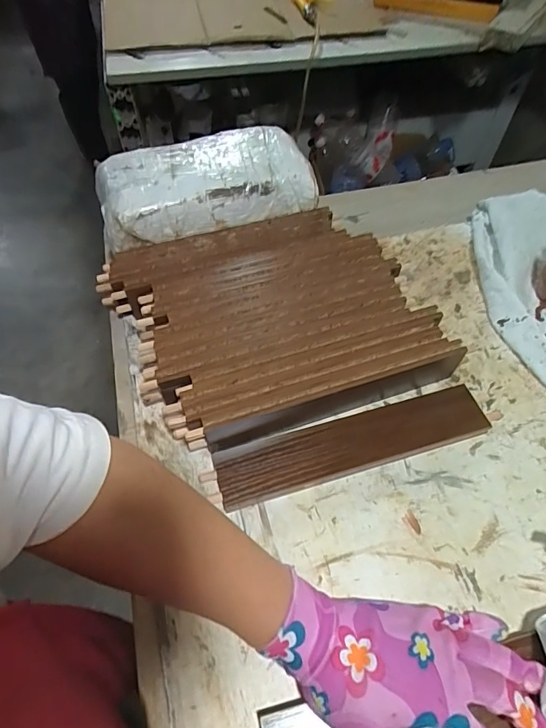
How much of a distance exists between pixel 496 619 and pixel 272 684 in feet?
0.565

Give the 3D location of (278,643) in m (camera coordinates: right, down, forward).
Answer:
(0.003, 0.174, 0.272)

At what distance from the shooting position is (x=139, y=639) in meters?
0.326

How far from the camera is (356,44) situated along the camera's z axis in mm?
1021

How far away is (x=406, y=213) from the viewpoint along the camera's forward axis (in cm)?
61.7

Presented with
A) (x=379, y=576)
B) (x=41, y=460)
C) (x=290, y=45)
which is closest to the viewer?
(x=41, y=460)

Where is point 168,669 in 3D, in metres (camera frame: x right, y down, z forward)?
(-0.075, 0.220, 0.314)

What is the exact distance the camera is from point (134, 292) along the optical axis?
463mm

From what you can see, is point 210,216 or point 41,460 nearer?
point 41,460

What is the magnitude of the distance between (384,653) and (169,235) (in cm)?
43.5

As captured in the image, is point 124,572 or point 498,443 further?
point 498,443

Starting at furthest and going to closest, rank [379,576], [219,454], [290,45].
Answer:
[290,45], [219,454], [379,576]

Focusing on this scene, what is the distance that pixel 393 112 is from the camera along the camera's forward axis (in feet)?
4.749

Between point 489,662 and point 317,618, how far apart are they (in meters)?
0.116

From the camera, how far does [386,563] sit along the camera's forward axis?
1.168ft

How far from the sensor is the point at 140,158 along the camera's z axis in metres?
0.500

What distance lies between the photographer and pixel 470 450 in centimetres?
41.3

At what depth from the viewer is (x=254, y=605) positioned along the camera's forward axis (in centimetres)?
26.9

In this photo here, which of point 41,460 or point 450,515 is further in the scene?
point 450,515

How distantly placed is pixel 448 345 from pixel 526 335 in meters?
0.122

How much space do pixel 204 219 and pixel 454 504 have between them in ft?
1.266

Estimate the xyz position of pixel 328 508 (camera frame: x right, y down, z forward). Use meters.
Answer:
(0.048, 0.125, 0.380)

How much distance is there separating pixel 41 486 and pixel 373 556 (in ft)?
0.864
